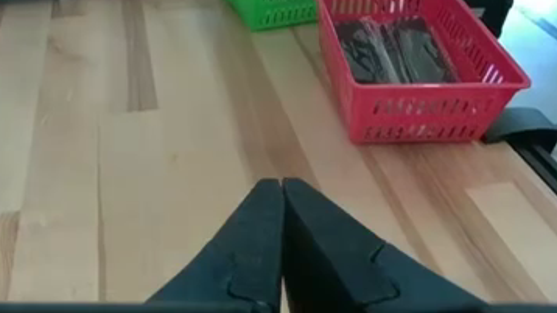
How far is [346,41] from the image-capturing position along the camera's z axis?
40.1 cm

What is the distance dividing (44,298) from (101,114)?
0.15 metres

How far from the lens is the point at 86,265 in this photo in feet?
0.86

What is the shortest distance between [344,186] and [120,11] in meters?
0.29

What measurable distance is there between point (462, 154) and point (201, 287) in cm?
31.7

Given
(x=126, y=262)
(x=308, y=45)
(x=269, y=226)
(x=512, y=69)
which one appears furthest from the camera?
(x=308, y=45)

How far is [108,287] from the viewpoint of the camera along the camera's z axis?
256mm

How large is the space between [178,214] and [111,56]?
7.28 inches

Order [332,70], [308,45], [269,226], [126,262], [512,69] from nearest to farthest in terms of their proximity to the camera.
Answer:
[269,226], [126,262], [512,69], [332,70], [308,45]

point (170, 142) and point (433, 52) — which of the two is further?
point (433, 52)

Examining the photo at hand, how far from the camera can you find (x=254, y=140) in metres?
0.34

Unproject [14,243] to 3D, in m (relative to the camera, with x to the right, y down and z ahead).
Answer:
(-0.144, 0.048, 0.270)

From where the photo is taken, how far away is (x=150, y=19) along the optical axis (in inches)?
18.20

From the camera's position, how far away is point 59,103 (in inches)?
14.17

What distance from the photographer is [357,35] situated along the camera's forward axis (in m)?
0.41

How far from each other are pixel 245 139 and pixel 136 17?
7.95 inches

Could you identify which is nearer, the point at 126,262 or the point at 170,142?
the point at 126,262

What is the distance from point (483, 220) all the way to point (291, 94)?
0.526ft

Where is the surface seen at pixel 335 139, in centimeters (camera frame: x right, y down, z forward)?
(3.8, -1.2, 35.3)

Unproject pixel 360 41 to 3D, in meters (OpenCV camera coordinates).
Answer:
(0.065, -0.092, 0.403)

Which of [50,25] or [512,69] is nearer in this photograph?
[512,69]

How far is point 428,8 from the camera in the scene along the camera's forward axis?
0.42 metres

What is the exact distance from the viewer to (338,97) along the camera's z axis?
376 mm
